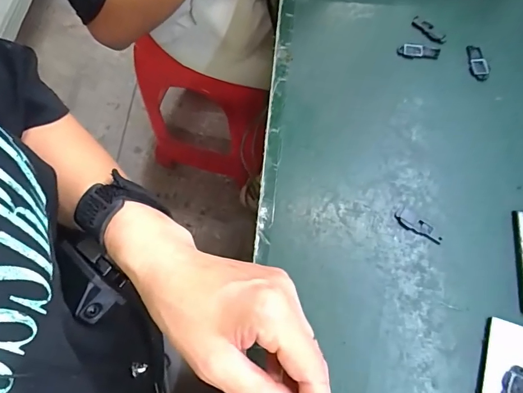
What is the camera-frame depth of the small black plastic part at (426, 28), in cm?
39.9
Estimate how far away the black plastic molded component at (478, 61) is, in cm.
38.3
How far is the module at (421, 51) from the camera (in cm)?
39.2
